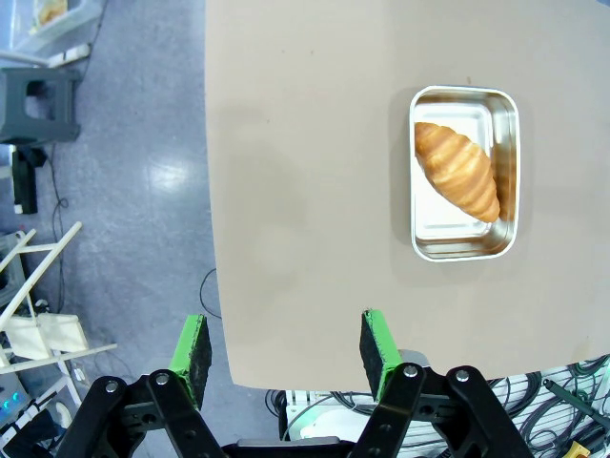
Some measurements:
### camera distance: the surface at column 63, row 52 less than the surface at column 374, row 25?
nope

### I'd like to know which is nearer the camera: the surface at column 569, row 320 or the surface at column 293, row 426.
the surface at column 569, row 320

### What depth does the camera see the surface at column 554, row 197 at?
~36.7 centimeters

